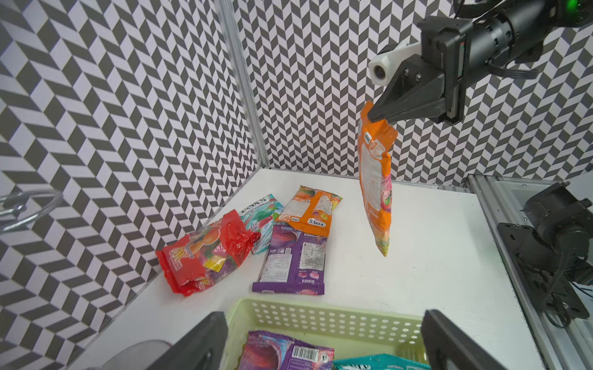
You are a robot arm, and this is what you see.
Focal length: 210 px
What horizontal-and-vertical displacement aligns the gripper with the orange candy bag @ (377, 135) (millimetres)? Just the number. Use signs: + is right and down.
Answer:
(77, -38)
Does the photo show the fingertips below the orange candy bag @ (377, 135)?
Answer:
yes
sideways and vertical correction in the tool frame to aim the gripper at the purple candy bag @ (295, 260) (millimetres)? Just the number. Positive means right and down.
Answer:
(-39, 215)
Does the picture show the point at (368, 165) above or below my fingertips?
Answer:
above
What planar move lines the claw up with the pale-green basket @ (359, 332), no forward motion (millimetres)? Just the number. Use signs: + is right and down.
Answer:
(64, 210)
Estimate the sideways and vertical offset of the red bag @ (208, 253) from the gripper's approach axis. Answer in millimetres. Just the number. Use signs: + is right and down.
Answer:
(-205, 184)
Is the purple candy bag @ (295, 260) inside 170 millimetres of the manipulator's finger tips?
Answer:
no
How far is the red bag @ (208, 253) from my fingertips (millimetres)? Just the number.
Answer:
372
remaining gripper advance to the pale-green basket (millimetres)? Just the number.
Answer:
125
